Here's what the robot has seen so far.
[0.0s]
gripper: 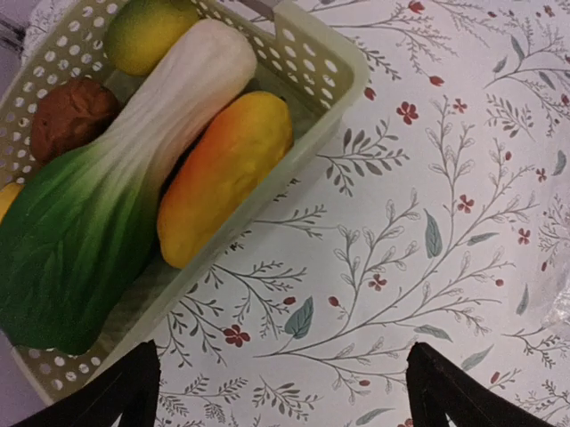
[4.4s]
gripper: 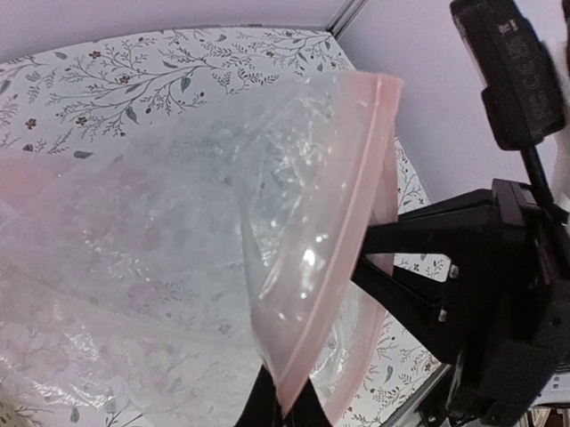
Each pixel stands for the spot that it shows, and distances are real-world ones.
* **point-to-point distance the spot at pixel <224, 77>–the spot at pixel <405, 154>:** 36.8 cm.
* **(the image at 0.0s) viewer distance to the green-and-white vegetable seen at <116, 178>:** 14.4 cm.
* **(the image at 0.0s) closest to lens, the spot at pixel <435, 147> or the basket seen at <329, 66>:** The basket seen at <329, 66>.
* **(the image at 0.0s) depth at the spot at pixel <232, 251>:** 21.2 cm.
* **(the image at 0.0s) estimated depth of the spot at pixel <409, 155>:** 20.0 cm.
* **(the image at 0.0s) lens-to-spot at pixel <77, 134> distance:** 18.3 cm.
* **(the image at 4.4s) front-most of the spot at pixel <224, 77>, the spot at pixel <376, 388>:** The spot at pixel <376, 388>.
